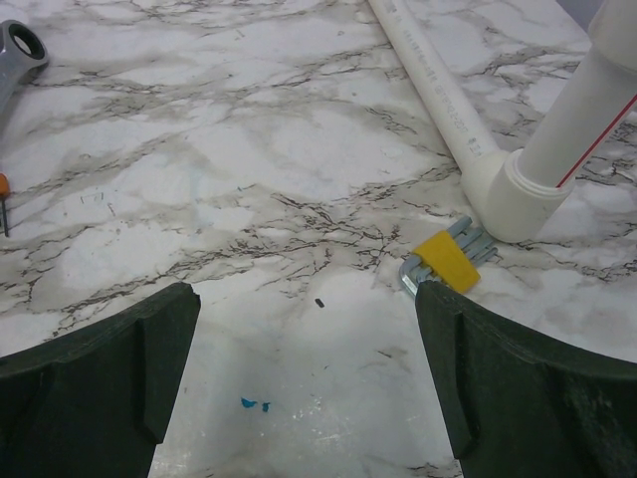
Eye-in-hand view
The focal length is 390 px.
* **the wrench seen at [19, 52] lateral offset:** Left by 0.21 m
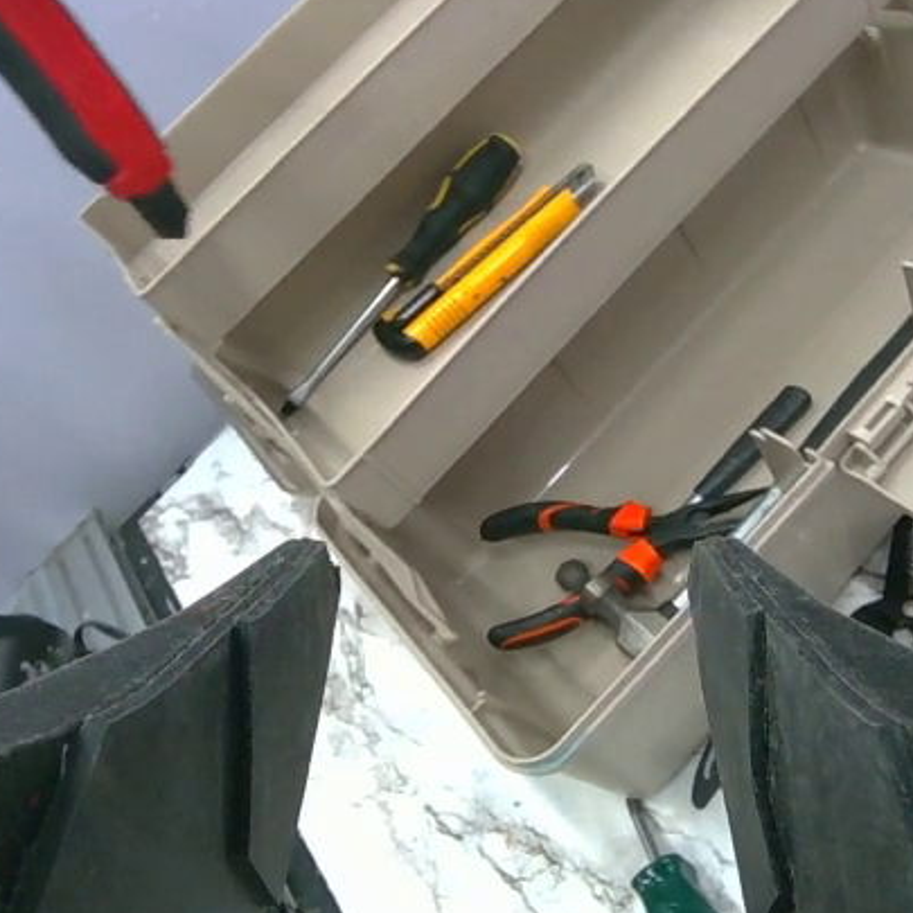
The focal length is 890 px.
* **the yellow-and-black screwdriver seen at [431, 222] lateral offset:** Left by 0.06 m
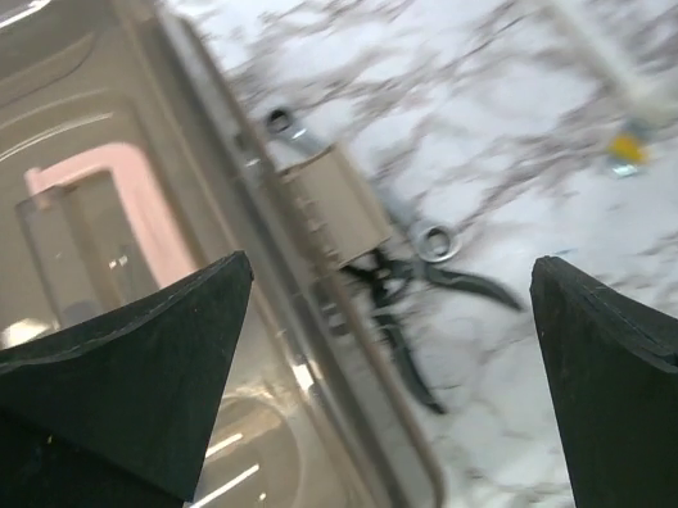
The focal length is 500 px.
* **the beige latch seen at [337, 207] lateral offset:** Left by 0.05 m
